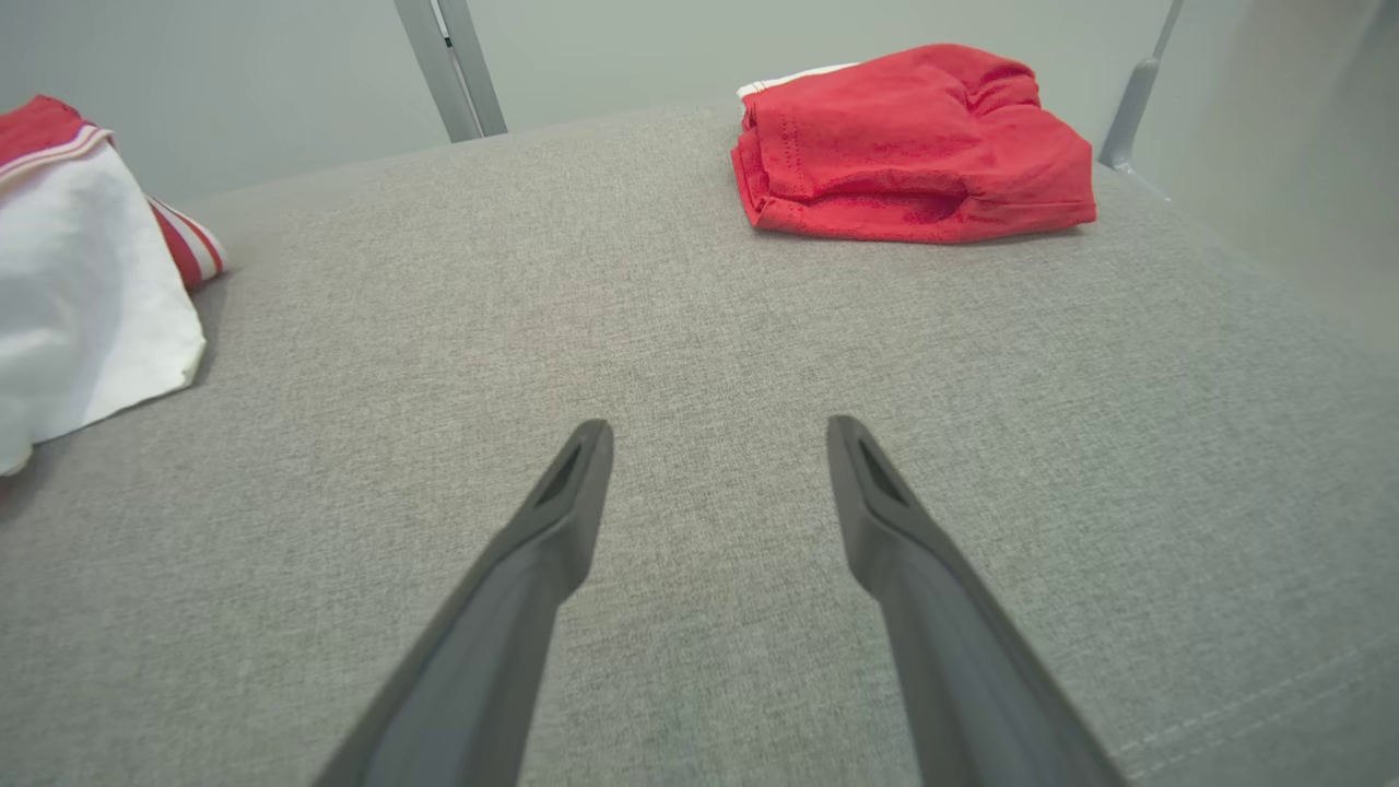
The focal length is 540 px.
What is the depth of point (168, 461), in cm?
19.3
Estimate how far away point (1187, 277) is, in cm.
22.4
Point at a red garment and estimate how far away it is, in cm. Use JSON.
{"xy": [901, 149], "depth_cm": 25.1}
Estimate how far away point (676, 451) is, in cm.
18.0
